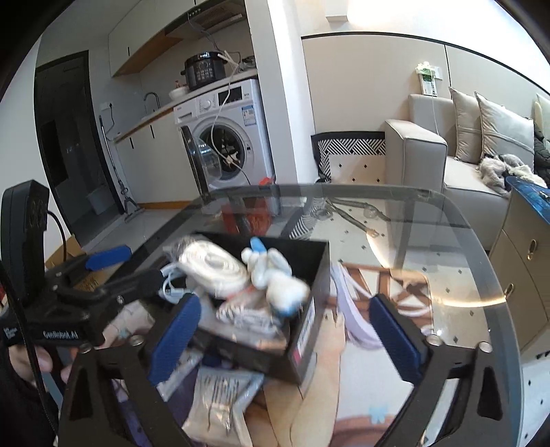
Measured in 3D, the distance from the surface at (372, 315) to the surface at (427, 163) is 0.780 meters.
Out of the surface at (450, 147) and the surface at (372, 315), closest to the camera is the surface at (372, 315).
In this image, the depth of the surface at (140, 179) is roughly 1.693 meters.
